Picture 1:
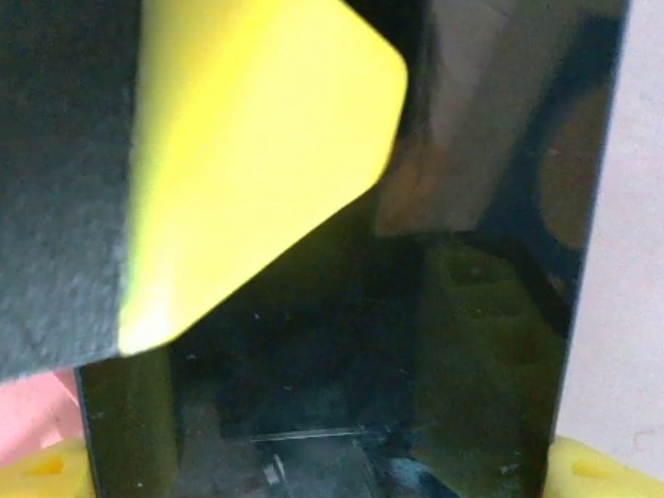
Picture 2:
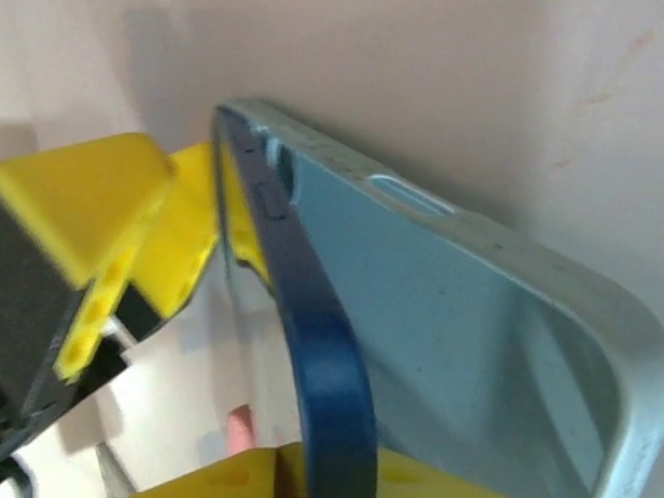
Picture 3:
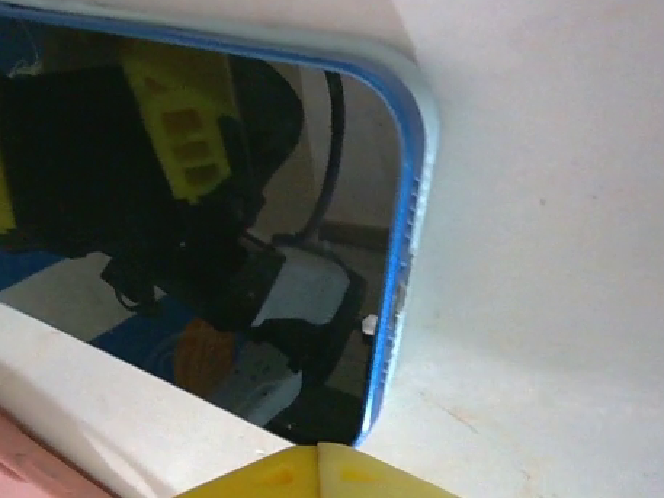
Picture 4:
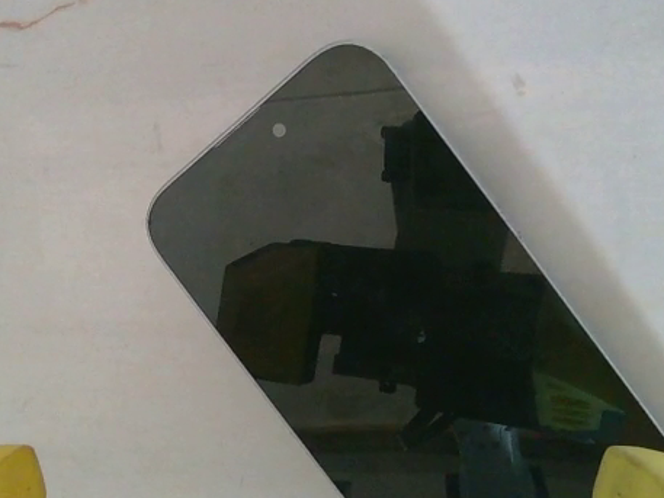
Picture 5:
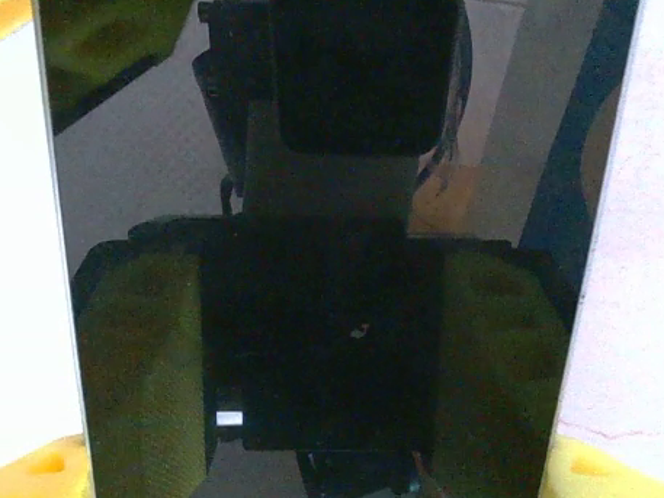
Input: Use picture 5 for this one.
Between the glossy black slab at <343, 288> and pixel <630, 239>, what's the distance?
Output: About 84 millimetres.
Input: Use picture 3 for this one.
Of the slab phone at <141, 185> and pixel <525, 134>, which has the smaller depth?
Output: Looks like pixel <525, 134>.
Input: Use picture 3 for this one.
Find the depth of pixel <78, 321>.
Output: 146 millimetres or so.
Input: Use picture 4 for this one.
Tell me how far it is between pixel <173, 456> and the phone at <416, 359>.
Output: I'd say 76 millimetres.
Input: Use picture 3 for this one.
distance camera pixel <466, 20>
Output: 88 millimetres.
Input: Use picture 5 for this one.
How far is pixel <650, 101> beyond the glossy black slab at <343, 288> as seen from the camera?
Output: by 47 millimetres
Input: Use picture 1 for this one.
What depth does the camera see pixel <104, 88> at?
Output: Somewhere near 38 millimetres.
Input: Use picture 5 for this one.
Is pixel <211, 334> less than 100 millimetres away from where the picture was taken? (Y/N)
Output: Y
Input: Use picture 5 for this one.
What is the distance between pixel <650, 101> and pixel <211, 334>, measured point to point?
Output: Around 103 millimetres.
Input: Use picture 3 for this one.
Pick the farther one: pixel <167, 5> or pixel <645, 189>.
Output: Pixel <167, 5> is more distant.
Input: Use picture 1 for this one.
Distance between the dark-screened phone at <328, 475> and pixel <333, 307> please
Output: Approximately 26 millimetres.
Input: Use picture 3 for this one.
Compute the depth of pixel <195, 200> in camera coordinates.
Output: Maybe 115 millimetres.
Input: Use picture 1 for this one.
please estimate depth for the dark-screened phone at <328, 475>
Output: 83 millimetres or so.
